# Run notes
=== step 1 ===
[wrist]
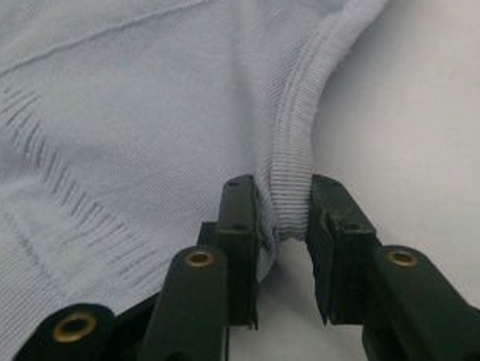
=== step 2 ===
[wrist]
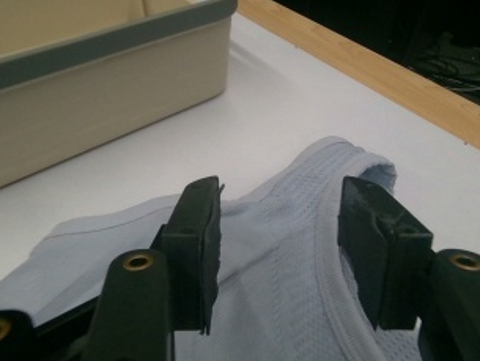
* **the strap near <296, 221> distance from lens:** 17 cm
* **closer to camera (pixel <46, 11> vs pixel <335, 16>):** pixel <46, 11>
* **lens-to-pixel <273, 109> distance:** 30 cm
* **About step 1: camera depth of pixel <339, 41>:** 13 cm
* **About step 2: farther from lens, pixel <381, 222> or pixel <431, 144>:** pixel <431, 144>
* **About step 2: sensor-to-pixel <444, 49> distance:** 172 cm
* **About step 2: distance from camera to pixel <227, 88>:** 32 cm
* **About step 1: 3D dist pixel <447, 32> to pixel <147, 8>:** 16 cm
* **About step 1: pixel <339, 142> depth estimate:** 15 cm
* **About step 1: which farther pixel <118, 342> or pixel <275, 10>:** pixel <275, 10>
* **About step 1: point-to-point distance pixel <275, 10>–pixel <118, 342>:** 17 cm
